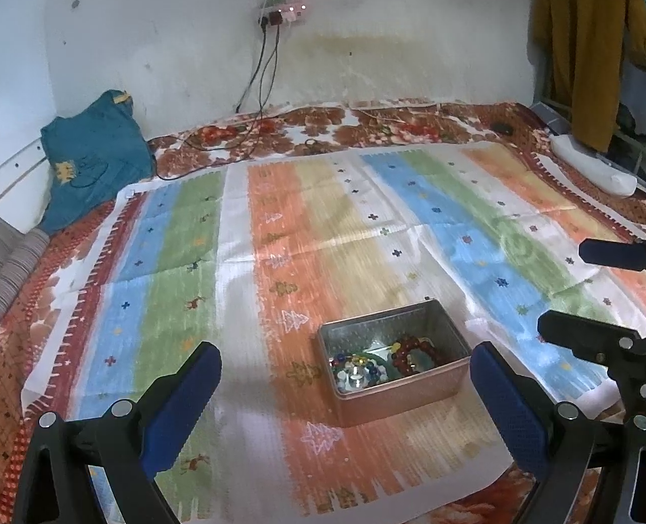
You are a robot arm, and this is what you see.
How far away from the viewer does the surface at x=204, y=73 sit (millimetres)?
913 millimetres
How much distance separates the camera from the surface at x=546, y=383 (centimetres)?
28.4 centimetres
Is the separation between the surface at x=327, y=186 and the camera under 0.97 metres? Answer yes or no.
yes
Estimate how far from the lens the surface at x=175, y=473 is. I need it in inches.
9.2 inches
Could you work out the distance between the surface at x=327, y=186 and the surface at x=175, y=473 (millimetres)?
629 millimetres
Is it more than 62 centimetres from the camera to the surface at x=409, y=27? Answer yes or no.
yes
